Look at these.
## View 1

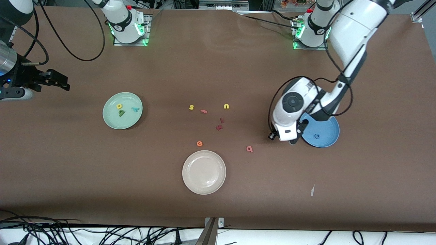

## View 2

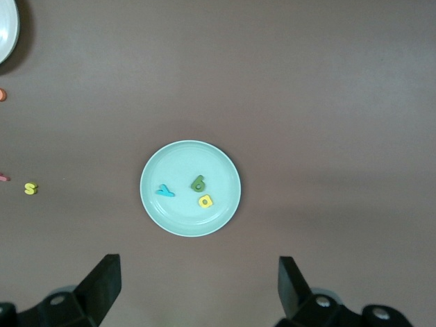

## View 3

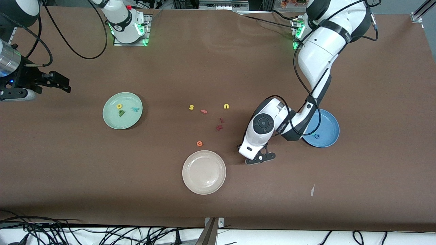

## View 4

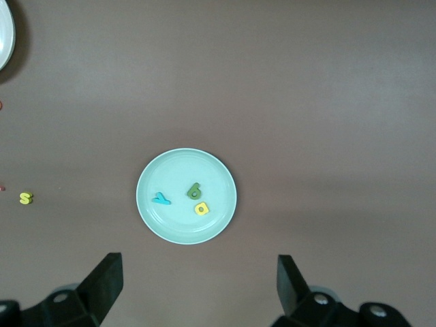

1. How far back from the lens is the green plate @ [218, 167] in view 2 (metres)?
0.537m
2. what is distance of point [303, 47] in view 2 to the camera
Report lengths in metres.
0.494m
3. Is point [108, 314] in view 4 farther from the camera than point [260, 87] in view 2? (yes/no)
Yes
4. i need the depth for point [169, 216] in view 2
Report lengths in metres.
0.561m
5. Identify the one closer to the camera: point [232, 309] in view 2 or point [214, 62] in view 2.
Point [214, 62] in view 2
